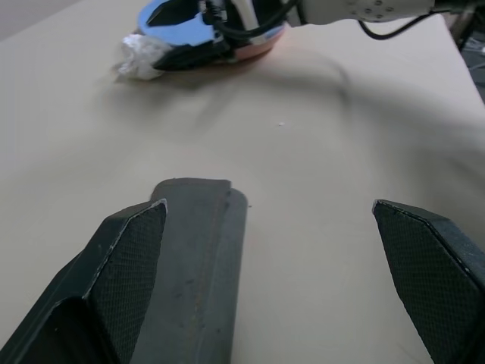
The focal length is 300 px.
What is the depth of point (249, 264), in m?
0.19
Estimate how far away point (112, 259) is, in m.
0.06
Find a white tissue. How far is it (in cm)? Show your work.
Pixel: (142, 49)
Edges: (140, 79), (148, 37)
Apparent span = √((148 − 140)² + (79 − 37)²) = 43 px
True span ≈ 4.8 cm
Distance from the camera = focal length × true span ÷ apparent span = 300 × 4.8 ÷ 43 = 33.5 cm
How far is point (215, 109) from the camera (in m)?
0.30
